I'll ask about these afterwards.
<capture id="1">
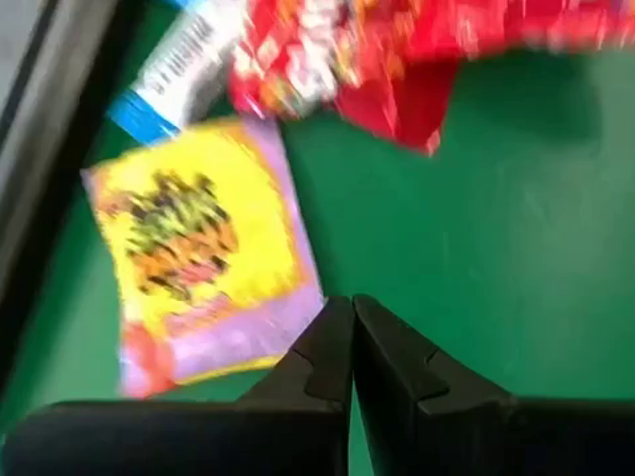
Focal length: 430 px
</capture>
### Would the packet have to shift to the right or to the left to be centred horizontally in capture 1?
Right.

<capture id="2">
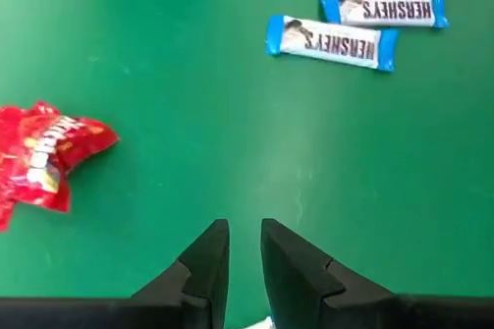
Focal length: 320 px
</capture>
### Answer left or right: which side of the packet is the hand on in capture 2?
Left.

